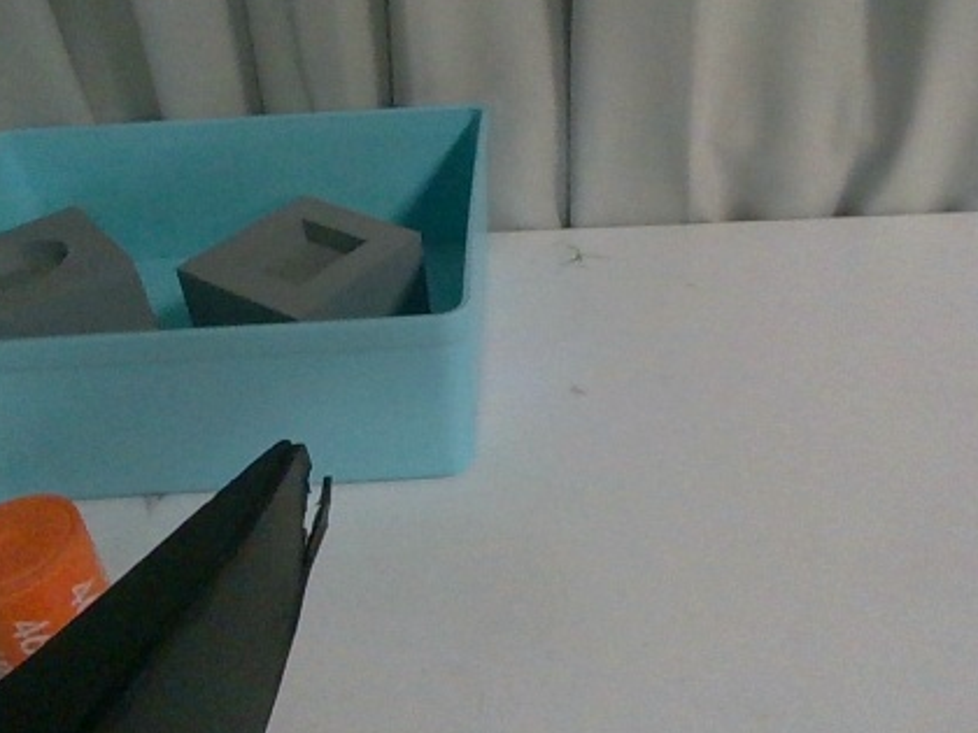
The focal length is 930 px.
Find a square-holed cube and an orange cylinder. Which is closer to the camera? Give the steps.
Square-holed cube: at (315, 259), depth ≈ 49.4 cm
Orange cylinder: at (19, 568), depth ≈ 31.0 cm
Depths: 31.0 < 49.4
Closer: orange cylinder
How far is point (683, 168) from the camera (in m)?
0.627
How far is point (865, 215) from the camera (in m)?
0.659
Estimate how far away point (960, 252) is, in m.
0.614
